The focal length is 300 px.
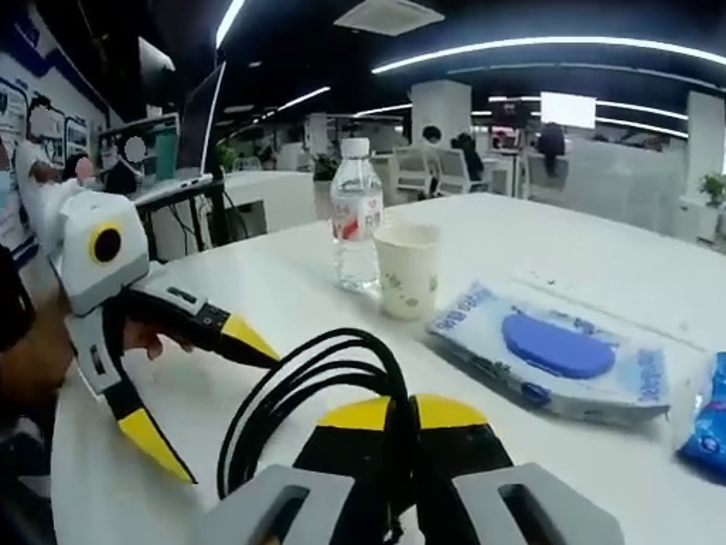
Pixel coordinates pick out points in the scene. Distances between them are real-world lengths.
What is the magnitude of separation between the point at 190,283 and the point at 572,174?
1.166 meters

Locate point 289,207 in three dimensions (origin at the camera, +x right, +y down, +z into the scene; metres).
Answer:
(-0.510, -0.440, 1.993)

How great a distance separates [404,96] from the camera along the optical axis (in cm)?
456.3

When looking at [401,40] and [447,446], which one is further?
[401,40]

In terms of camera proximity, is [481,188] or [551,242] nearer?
[551,242]

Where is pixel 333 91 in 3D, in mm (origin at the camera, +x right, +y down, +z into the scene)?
(-620, -3257, 4737)

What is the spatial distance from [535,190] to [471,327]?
2424 millimetres

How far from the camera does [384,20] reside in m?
2.528

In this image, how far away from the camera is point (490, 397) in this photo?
0.632 feet

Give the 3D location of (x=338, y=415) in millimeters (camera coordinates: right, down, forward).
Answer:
(-9, 47, 91)

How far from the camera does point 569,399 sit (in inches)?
6.06

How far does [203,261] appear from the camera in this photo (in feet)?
1.627

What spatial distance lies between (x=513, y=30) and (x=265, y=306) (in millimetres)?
4219

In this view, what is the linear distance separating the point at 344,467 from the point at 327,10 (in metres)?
3.980

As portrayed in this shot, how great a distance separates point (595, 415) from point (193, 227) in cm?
177.3

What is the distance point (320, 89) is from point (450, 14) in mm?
2893

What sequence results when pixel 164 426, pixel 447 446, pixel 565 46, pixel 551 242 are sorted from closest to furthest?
pixel 447 446
pixel 164 426
pixel 551 242
pixel 565 46

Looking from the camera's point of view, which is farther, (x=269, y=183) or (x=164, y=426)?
(x=269, y=183)

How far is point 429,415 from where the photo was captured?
9.0 cm

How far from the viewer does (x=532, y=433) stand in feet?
0.506

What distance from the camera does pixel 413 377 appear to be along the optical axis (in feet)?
0.731

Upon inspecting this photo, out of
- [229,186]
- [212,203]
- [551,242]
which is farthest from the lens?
[229,186]

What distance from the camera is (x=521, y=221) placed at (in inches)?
24.52
